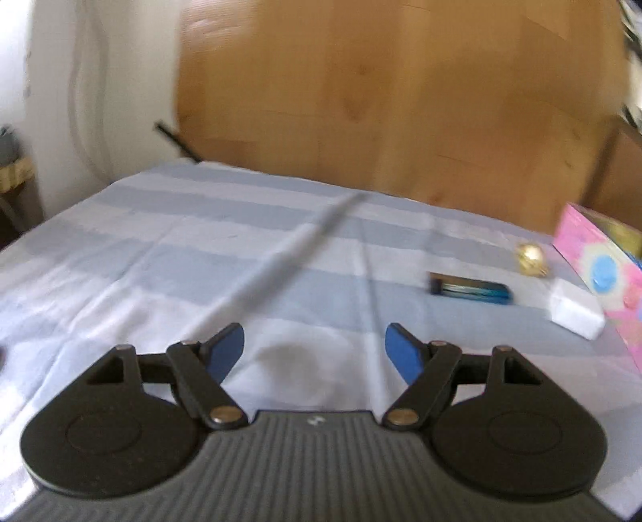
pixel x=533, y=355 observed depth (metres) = 0.167
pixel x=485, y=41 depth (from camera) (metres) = 0.267
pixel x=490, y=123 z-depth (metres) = 0.337
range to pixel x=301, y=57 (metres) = 0.326
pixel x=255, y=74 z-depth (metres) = 0.346
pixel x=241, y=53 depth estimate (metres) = 0.330
